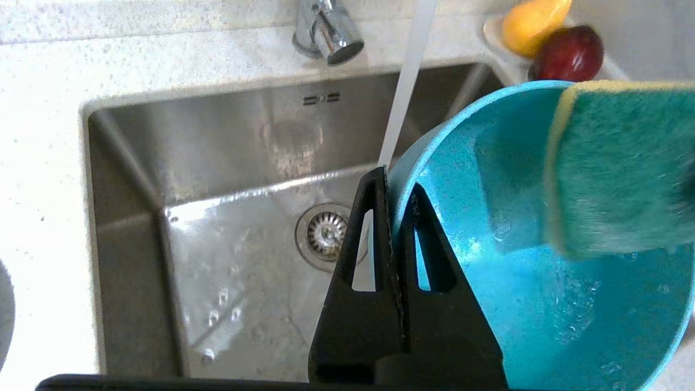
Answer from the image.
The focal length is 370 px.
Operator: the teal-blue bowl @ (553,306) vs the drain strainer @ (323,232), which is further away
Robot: the drain strainer
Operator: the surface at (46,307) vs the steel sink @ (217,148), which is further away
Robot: the steel sink @ (217,148)
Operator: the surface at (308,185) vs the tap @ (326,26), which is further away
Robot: the surface at (308,185)
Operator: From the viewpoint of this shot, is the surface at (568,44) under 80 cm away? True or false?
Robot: true
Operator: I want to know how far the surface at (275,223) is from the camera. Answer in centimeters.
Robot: 56.6 cm
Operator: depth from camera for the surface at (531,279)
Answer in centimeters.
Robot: 17.4 cm
